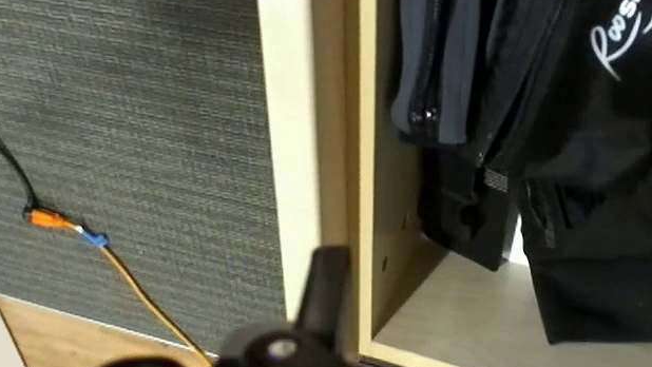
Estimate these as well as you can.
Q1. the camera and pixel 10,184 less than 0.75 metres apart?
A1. nope

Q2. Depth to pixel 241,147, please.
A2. about 1.3 metres

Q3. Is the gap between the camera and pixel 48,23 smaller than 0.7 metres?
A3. nope

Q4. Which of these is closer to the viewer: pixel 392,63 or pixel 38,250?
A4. pixel 392,63

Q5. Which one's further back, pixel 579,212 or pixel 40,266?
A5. pixel 40,266

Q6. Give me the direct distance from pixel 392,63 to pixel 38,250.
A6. about 1.5 metres

